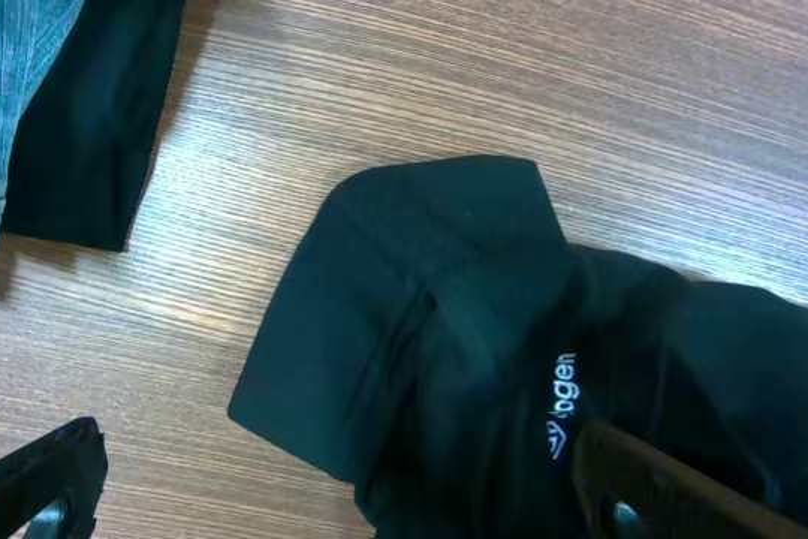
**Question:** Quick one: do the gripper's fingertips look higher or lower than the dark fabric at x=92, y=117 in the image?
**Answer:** lower

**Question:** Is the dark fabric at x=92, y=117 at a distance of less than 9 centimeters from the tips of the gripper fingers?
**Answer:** no

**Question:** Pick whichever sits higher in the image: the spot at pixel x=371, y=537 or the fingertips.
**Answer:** the fingertips

